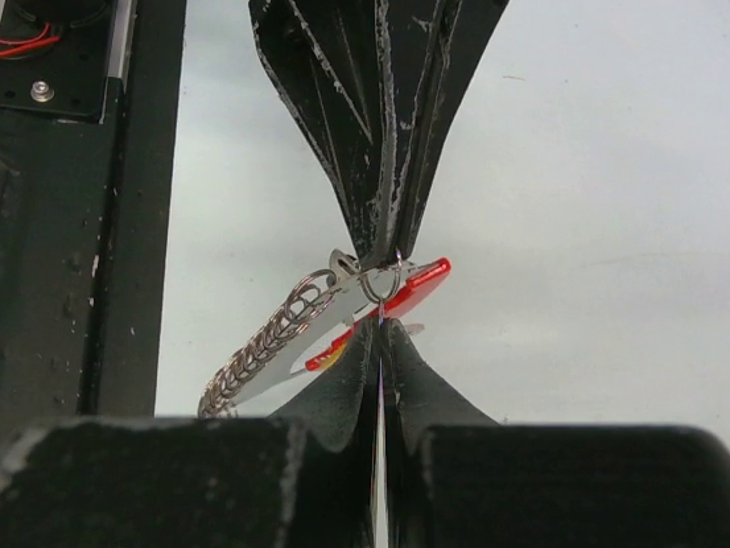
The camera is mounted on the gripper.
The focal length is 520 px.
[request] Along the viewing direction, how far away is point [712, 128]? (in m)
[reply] The depth is 0.58 m.
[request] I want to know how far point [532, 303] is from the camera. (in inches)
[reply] Roughly 17 in from the viewpoint.
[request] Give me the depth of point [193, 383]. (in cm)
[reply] Its depth is about 34 cm.
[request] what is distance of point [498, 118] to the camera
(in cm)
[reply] Maybe 49 cm.
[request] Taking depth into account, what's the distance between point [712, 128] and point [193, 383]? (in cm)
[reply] It's about 62 cm.
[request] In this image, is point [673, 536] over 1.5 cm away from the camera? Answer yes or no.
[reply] Yes
